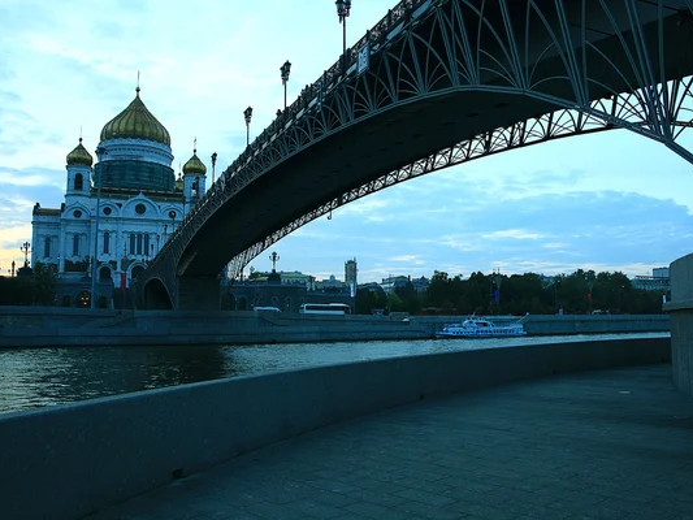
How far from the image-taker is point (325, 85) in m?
29.0

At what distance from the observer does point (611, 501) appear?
4576 mm

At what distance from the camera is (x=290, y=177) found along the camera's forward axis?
36.1 metres

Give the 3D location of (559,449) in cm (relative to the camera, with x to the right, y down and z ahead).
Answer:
(201, 178, 623)

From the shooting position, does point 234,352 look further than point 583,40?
Yes

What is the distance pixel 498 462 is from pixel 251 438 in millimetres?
2273

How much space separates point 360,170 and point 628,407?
27007mm

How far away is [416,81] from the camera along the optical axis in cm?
2271

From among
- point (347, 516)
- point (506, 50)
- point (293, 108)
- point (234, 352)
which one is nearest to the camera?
point (347, 516)

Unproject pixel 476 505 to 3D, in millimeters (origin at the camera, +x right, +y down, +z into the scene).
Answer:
(888, 1673, 4531)

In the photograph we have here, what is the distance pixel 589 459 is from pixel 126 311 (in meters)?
50.3

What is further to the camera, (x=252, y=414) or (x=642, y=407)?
(x=642, y=407)

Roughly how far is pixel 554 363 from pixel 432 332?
177 ft

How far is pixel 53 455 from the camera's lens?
4.13 m

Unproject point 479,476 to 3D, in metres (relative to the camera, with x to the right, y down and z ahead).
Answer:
(1.05, 1.72, 5.27)

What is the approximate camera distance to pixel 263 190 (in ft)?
128

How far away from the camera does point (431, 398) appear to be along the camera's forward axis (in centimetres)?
974

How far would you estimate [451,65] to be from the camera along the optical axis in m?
20.3

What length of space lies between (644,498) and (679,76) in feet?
47.0

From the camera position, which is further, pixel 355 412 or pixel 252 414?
pixel 355 412

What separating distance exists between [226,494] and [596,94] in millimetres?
20915

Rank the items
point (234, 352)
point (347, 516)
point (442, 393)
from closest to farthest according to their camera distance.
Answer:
point (347, 516) < point (442, 393) < point (234, 352)

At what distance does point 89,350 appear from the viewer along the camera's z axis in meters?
41.4
